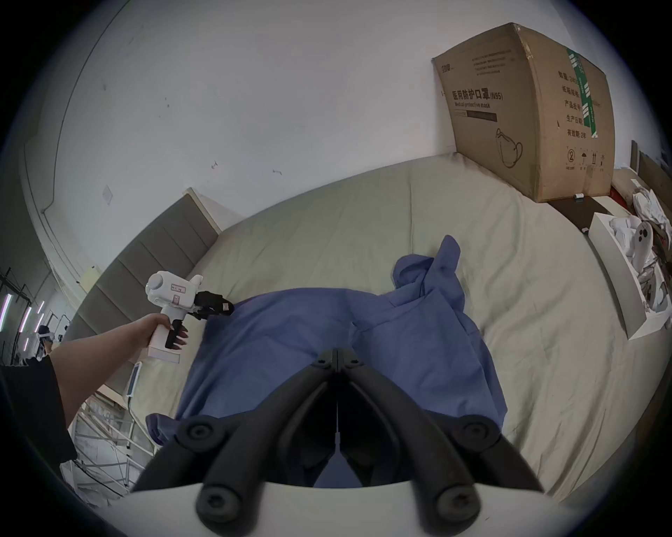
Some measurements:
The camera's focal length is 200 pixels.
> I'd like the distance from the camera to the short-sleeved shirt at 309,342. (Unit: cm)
About 31.0 cm.
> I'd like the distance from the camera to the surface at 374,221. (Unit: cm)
About 52.3 cm.
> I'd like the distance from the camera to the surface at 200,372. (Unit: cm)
About 33.5 cm.
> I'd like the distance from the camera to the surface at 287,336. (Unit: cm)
About 33.5 cm.
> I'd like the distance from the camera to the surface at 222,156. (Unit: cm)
About 88.0 cm.
